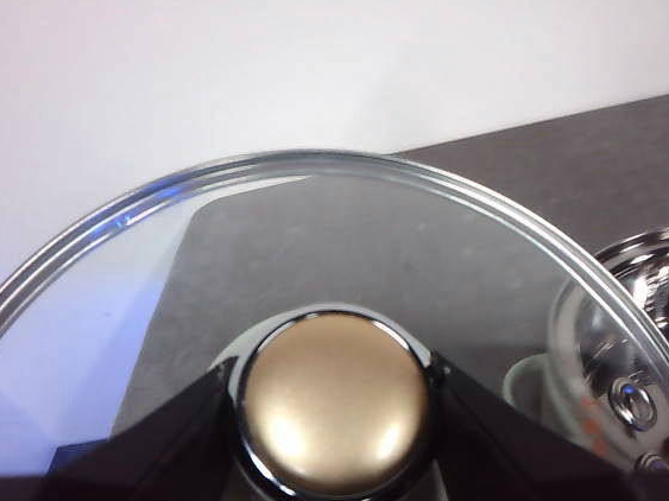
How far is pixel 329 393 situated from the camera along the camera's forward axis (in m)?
0.102

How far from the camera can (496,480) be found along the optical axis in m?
0.087

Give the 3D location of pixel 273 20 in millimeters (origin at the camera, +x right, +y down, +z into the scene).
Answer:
(-81, -309, 735)

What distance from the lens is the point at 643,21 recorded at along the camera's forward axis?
0.739m

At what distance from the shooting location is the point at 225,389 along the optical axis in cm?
11.1

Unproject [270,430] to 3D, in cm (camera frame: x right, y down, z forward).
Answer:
(-1.2, 3.3, 9.9)

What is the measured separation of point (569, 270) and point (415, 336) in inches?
16.02

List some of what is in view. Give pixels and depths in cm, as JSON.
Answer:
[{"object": "lid", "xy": [336, 249], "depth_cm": 72.5}]

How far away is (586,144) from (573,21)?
16.4 cm

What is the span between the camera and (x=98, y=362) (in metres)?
0.818

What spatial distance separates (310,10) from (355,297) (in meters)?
0.389

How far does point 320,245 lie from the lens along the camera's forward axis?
0.742 m

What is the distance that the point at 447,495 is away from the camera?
0.112 m

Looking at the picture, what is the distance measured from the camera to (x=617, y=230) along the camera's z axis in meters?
0.619

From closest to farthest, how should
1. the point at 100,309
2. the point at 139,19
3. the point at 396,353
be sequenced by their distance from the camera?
the point at 396,353, the point at 139,19, the point at 100,309

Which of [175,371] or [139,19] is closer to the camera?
[175,371]

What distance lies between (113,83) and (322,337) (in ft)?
2.592

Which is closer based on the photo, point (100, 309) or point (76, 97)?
point (76, 97)
